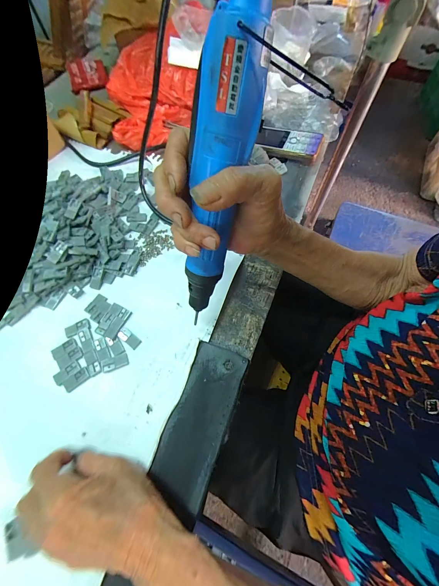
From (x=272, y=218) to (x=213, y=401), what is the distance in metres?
0.180

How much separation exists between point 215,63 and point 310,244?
155 millimetres

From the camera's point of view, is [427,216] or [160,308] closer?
[160,308]

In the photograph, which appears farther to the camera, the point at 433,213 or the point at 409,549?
the point at 433,213

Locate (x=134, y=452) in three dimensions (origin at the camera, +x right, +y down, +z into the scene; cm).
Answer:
(-8.0, 14.9, 23.7)

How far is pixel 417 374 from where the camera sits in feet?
0.703

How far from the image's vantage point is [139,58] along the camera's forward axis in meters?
0.490

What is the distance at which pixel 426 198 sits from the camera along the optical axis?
122.6 centimetres

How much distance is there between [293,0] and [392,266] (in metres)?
0.754

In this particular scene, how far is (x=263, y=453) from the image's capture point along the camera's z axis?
0.287 meters

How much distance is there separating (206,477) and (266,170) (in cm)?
25.1

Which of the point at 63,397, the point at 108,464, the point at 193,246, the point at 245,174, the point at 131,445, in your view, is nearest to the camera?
the point at 245,174

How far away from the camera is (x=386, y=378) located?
0.238 meters

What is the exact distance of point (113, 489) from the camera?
0.185 metres

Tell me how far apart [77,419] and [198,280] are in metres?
0.194

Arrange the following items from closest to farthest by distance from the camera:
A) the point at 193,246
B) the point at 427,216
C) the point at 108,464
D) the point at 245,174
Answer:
1. the point at 245,174
2. the point at 193,246
3. the point at 108,464
4. the point at 427,216

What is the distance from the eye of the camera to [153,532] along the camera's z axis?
17.1 centimetres

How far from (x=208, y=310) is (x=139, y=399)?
0.120 metres

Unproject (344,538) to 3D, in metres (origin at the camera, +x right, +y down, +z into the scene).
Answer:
(0.125, 0.247, 0.254)

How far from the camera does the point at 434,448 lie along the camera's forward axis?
18.0 cm

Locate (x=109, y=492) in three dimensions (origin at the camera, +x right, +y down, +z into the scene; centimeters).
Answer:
(-7.9, 14.5, 18.3)

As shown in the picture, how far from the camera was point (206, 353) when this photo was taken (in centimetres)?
27.2

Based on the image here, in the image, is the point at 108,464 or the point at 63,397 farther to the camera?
the point at 63,397
